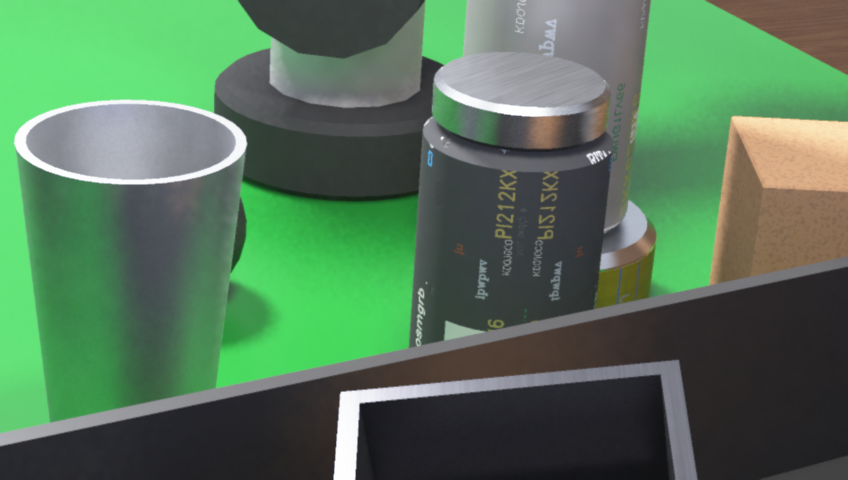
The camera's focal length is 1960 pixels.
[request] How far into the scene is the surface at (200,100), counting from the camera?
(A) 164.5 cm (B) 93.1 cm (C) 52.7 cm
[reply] (B) 93.1 cm
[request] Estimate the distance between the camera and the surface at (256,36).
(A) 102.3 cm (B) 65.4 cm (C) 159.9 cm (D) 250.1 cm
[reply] (A) 102.3 cm
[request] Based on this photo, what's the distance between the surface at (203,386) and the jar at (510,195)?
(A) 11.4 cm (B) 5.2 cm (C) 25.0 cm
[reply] (A) 11.4 cm
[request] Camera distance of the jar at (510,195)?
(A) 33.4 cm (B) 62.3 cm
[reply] (B) 62.3 cm
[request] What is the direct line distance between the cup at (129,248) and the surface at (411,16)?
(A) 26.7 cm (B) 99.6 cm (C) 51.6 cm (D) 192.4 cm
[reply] (A) 26.7 cm
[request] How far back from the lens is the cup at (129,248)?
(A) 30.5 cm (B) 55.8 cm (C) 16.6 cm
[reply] (B) 55.8 cm
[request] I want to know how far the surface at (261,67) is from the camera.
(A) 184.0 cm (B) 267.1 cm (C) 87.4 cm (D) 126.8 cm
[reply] (C) 87.4 cm
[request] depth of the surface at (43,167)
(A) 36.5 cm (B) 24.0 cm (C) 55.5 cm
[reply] (C) 55.5 cm
